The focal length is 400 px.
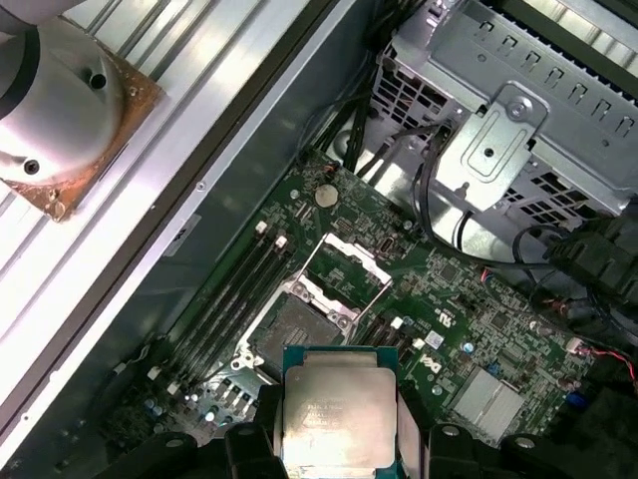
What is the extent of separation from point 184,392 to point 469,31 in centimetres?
34.2

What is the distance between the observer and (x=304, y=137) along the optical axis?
33.0cm

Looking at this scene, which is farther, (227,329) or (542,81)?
(227,329)

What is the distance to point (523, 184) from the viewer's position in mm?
305

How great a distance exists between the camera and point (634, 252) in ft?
0.857

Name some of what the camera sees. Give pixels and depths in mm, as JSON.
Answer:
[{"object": "motherboard", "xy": [468, 329], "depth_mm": 333}]

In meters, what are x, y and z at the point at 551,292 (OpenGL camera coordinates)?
(0.196, -0.041, -0.328)

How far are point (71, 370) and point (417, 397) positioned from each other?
161 millimetres

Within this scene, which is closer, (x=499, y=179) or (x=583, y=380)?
(x=499, y=179)

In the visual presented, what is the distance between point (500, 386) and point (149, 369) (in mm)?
291

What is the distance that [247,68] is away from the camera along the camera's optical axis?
0.373m

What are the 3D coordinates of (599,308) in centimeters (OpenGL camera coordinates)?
(19.5, -4.5, -27.0)

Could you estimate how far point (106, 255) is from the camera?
1.188 ft

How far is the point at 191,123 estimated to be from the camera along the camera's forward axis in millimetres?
371

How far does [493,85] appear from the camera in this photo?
0.868 feet

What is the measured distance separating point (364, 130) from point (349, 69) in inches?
2.23

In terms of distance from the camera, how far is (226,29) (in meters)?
0.377
